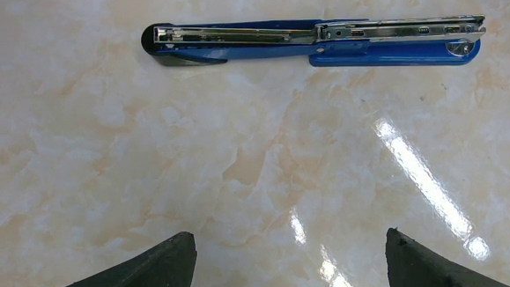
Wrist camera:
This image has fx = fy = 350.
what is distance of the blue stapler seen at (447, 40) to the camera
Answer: Around 28.9 cm.
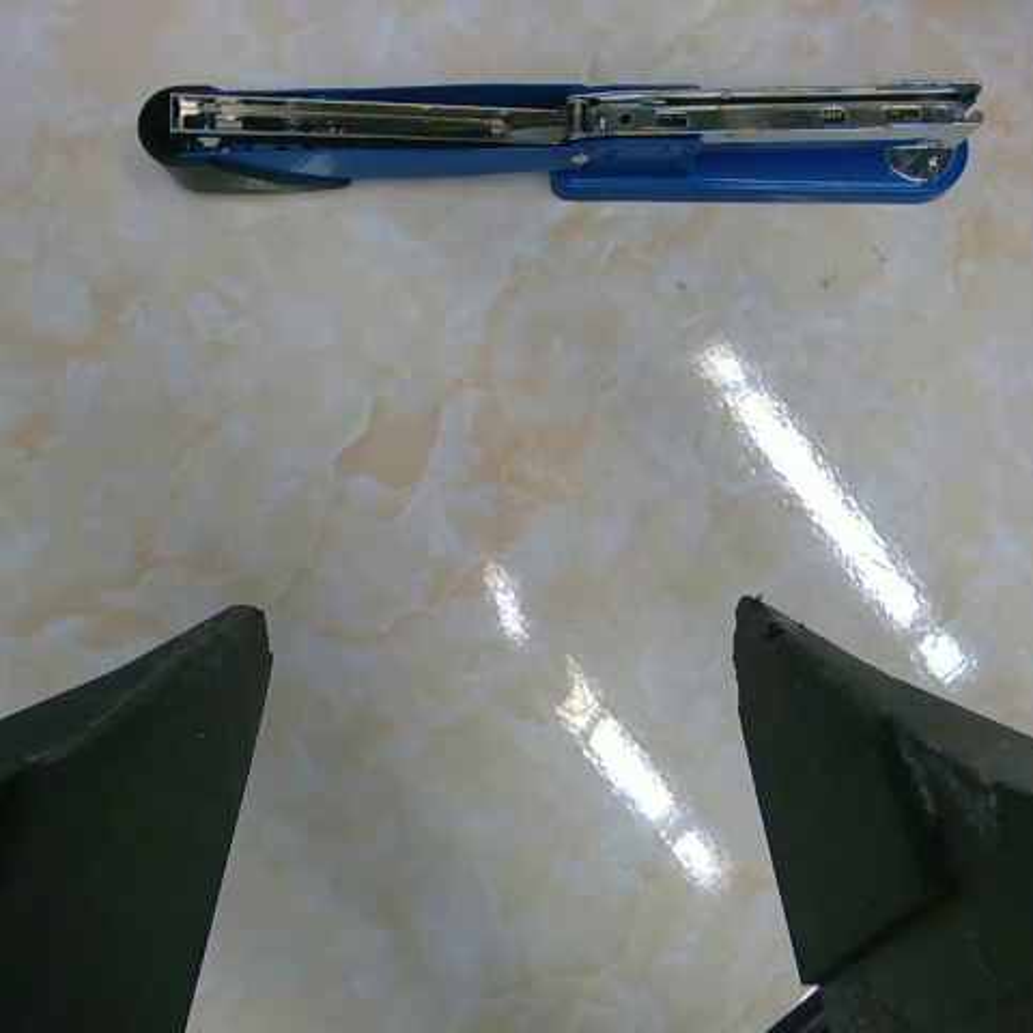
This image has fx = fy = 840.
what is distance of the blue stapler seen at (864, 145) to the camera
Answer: Around 29.5 cm.
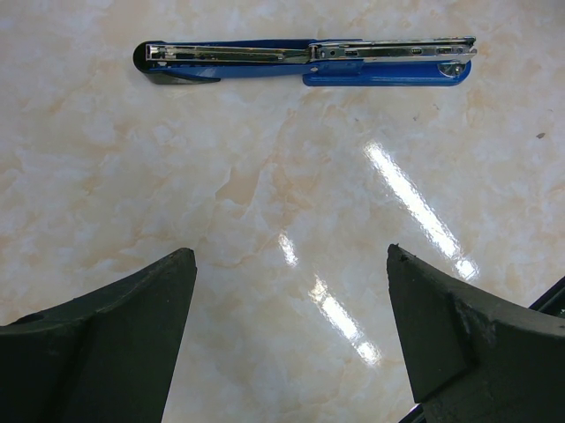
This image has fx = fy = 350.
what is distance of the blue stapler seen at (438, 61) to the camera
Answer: Around 29.2 cm.
